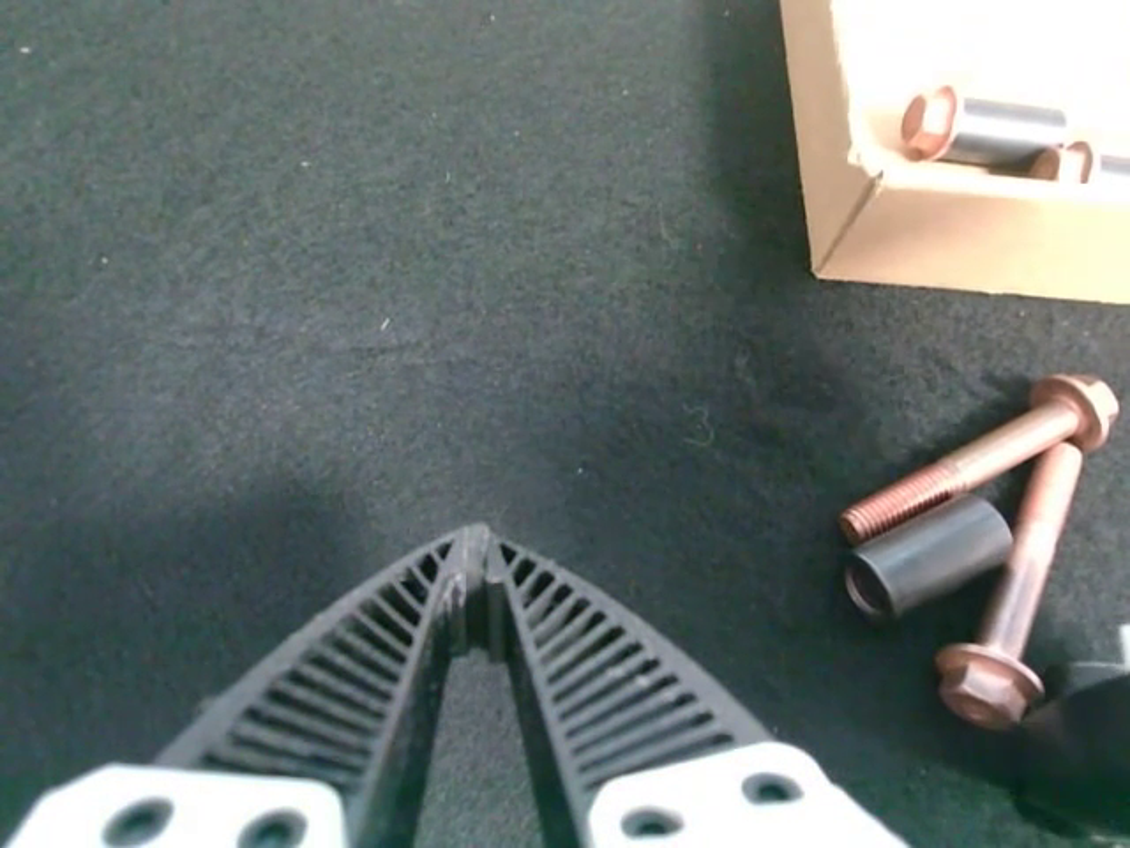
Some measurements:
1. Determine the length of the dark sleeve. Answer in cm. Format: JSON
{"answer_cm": 3.7}
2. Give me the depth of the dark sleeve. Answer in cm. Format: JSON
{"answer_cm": 16.9}
